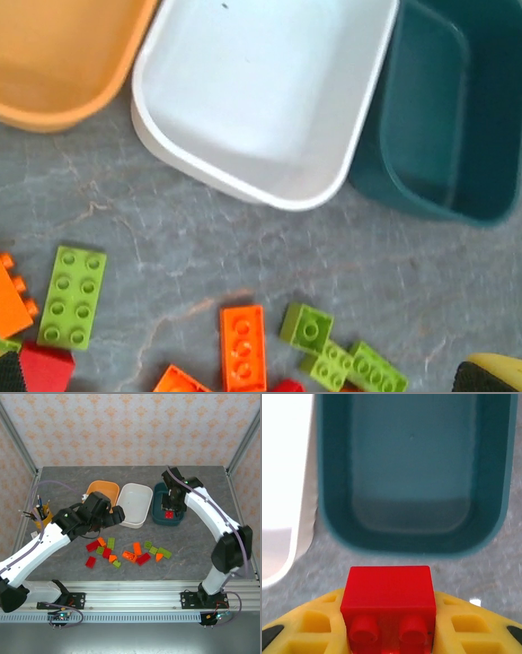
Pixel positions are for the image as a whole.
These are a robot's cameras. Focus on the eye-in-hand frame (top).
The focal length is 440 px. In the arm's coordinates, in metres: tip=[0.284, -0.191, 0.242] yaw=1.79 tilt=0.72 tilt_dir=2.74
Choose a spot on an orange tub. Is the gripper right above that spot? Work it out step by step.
Orange tub: at (13, 16)
Spot straight below the gripper: (89, 299)
Offset right in the picture ≈ -0.054 m
Offset up in the picture ≈ 0.189 m
Picture right, in the arm's axes = (cos(yaw), sin(yaw)) = (cos(1.79), sin(1.79)) = (-0.217, 0.976)
Picture up, in the arm's axes = (-sin(yaw), cos(yaw)) = (-0.976, -0.217)
Move = offset right × picture right + offset up × picture up = -0.054 × (-0.217, 0.976) + 0.189 × (-0.976, -0.217) = (-0.173, -0.094) m
Goal = tip + move = (0.284, -0.191) + (-0.173, -0.094) = (0.111, -0.285) m
Distance to move = √((-0.173)² + (-0.094)²) = 0.197 m
Lined up (within 0.02 m)? 0.197 ≥ 0.02, so no
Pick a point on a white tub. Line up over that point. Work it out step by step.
White tub: at (261, 61)
Spot straight below the gripper: (89, 299)
Offset right in the picture ≈ 0.135 m
Offset up in the picture ≈ 0.190 m
Picture right, in the arm's axes = (cos(yaw), sin(yaw)) = (cos(1.79), sin(1.79)) = (-0.217, 0.976)
Picture up, in the arm's axes = (-sin(yaw), cos(yaw)) = (-0.976, -0.217)
Move = offset right × picture right + offset up × picture up = 0.135 × (-0.217, 0.976) + 0.190 × (-0.976, -0.217) = (-0.215, 0.091) m
Goal = tip + move = (0.284, -0.191) + (-0.215, 0.091) = (0.069, -0.100) m
Distance to move = √((-0.215)² + 0.091²) = 0.233 m
Lined up already (within 0.02 m)? 0.233 ≥ 0.02, so no
